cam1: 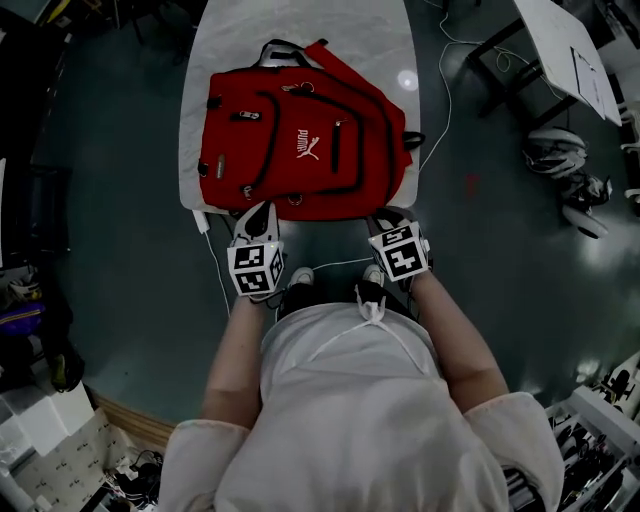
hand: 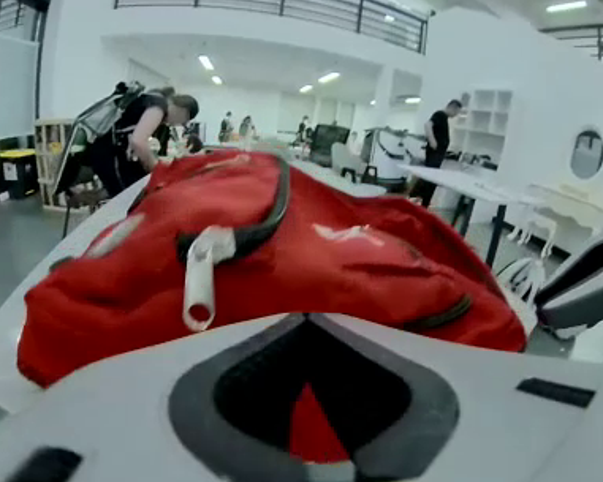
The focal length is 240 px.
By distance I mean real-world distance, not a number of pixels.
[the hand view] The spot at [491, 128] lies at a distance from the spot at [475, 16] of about 6.6 feet.
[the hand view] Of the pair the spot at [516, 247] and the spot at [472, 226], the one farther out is the spot at [472, 226].
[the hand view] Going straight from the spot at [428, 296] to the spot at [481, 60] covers 14.5 feet.
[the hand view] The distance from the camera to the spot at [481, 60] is 8.0 feet.
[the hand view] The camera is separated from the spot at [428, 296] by 0.6 feet.
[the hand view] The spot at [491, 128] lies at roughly 8.4 feet from the camera.
